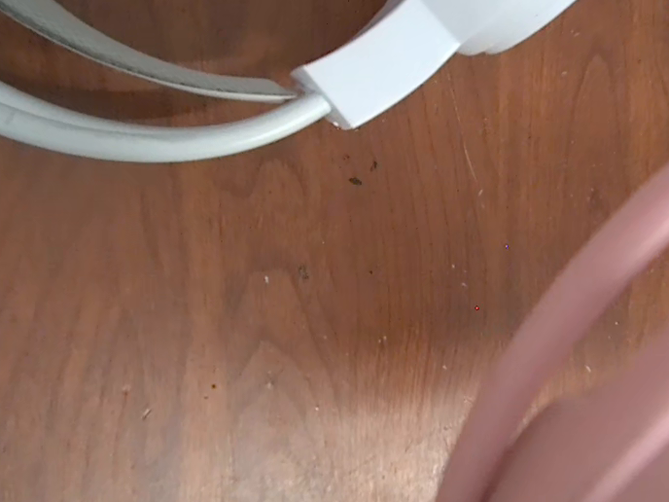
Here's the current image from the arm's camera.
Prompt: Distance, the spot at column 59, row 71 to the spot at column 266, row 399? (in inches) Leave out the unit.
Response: 4

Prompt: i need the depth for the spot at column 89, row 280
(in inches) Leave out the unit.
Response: 8

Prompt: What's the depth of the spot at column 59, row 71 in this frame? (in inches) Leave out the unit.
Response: 8

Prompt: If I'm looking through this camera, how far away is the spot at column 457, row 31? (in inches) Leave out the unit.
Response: 7

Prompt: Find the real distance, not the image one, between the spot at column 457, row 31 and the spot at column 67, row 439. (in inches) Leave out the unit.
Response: 6

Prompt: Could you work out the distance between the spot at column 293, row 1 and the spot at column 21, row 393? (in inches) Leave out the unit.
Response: 5

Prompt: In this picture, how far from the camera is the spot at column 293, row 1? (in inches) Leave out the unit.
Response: 8

